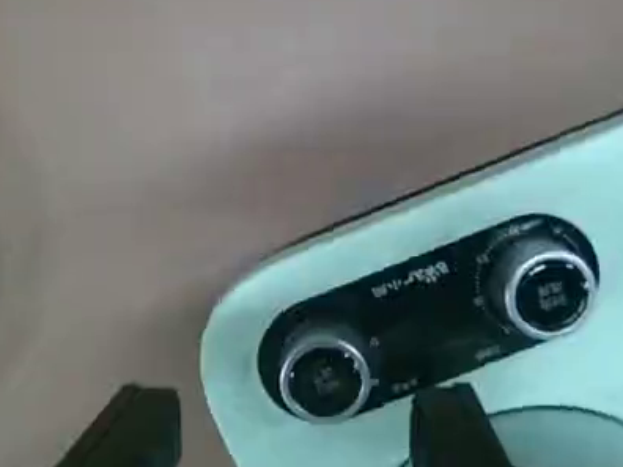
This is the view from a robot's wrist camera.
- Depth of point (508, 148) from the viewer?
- I'd say 27.0 cm.
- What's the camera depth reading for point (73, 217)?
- 28.1 cm.
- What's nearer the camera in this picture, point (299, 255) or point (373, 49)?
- point (299, 255)
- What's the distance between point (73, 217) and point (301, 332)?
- ~12.7 cm
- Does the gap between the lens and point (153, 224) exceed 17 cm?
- Yes
